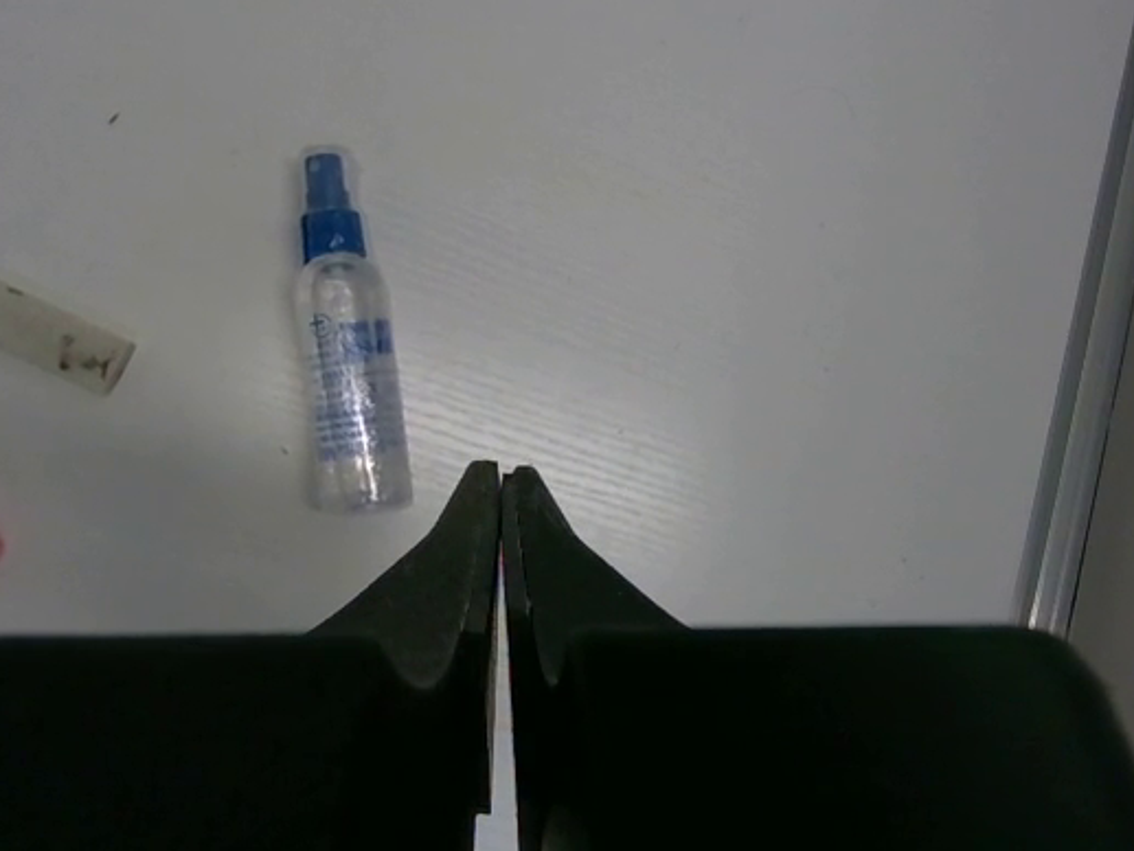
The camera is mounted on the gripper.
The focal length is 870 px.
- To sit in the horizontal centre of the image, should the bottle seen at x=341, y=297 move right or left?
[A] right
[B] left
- A
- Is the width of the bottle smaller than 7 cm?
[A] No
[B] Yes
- B
